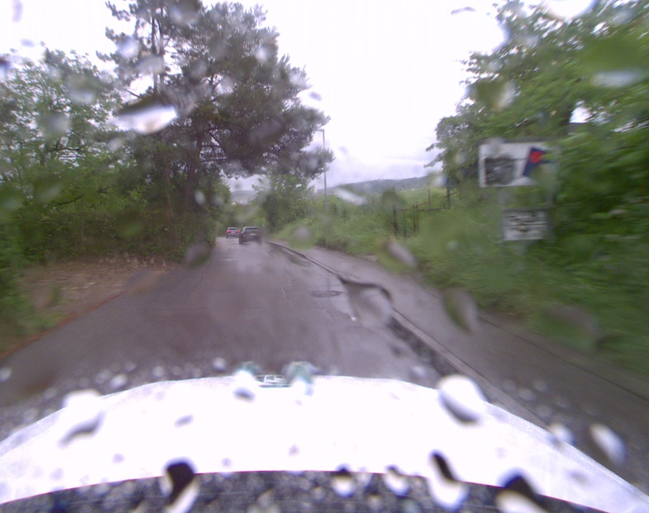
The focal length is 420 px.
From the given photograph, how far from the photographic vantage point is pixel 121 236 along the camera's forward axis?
1433 centimetres

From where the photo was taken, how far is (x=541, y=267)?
674cm

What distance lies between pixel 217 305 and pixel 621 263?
18.7 ft

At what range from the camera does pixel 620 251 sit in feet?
16.1

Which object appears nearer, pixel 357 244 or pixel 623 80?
pixel 623 80

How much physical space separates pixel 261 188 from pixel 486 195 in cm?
3527

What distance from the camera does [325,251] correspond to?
19913 mm

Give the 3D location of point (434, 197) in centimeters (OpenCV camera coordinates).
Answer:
(446, -249, 1814)

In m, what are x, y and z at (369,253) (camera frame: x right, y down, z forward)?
(1.63, -0.17, 16.70)

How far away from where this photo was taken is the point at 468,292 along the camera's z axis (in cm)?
713

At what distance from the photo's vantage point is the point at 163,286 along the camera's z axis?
31.0ft

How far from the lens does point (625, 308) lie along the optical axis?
4.50 metres

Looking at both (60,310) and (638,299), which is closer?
(638,299)

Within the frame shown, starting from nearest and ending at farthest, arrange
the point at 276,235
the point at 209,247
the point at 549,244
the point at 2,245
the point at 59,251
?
the point at 2,245, the point at 549,244, the point at 59,251, the point at 209,247, the point at 276,235

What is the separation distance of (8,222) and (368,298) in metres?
5.88

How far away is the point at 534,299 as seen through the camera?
5.55 m

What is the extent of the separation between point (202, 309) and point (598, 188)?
6135mm

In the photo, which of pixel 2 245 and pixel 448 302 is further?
pixel 448 302

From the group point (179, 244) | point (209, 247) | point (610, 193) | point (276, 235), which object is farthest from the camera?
point (276, 235)

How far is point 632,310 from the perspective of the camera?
4398 millimetres

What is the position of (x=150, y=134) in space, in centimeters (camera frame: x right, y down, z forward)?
(-649, -443, 1436)

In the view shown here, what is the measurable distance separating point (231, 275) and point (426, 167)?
31.4 feet

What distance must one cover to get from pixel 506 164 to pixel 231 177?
1666cm
